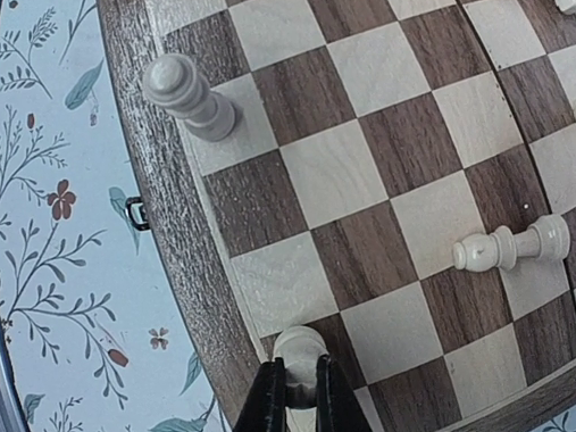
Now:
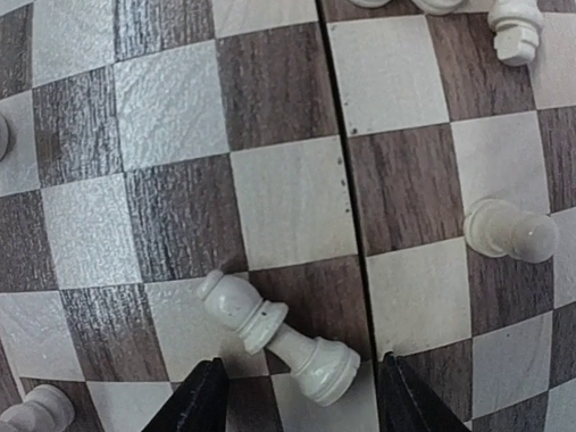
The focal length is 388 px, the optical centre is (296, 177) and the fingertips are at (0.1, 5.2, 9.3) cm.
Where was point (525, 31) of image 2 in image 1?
out of view
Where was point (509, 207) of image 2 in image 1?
out of view
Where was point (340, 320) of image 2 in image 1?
[526, 191]
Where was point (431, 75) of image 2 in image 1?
[528, 28]
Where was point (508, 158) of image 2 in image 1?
out of view
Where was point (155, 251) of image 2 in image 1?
[395, 171]
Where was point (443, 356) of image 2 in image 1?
out of view
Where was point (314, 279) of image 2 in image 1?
[504, 165]
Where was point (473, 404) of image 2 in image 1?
out of view
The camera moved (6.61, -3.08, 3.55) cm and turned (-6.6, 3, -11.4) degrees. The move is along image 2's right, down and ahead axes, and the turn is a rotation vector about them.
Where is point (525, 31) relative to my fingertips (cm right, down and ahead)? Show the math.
Match in image 1: out of view, so can't triangulate
Estimated depth: about 8.2 cm
Right of the camera: about 5.9 cm
Down from the camera: about -3.7 cm
Offset = (right, down, depth) - fingertips = (5.9, -3.7, 8.2) - (0.1, 5.2, 9.3) = (5.8, -8.9, -1.1) cm
Between the fingers? no
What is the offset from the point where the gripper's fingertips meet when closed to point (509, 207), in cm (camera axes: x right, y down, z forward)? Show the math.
Match in image 1: out of view, so can't triangulate
Estimated depth: about 8.6 cm
Right of the camera: about 5.3 cm
Down from the camera: about 0.7 cm
Offset = (right, down, depth) - fingertips = (5.3, 0.7, 8.6) - (0.1, 5.2, 9.3) = (5.2, -4.5, -0.7) cm
Between the fingers? no
